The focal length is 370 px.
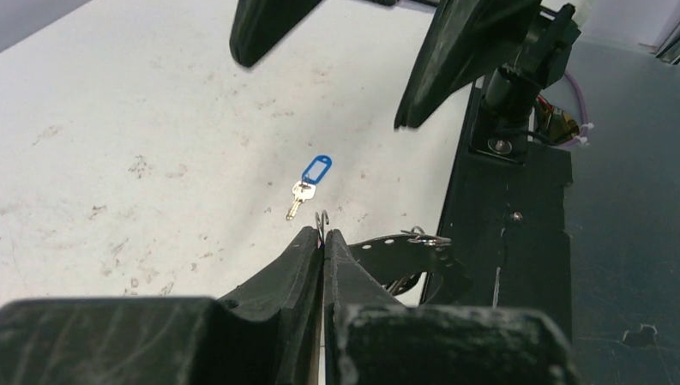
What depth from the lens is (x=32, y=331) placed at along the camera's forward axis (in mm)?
31

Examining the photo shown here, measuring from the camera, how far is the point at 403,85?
0.55m

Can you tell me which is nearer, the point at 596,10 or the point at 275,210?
the point at 275,210

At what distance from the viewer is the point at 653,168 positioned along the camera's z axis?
47.1 centimetres

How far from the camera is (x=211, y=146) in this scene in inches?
18.08

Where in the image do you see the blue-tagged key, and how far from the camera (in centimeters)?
(309, 177), 43.5 centimeters

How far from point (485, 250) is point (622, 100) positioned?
1.228 ft

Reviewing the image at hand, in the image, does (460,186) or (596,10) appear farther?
(596,10)

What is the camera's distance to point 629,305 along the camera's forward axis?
1.166 feet

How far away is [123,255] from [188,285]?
0.08 meters

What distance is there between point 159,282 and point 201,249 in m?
0.05

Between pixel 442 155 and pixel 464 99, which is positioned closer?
pixel 442 155

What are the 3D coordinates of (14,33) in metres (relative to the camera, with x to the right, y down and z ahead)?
(-0.533, -0.261, 0.594)

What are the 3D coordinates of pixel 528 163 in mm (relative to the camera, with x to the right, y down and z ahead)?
(235, -36, 464)

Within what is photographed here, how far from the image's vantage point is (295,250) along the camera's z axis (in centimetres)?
11.3

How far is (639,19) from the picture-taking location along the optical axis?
2.077 feet

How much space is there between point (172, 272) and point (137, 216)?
0.08 m

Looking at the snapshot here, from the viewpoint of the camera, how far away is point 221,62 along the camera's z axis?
0.57 metres
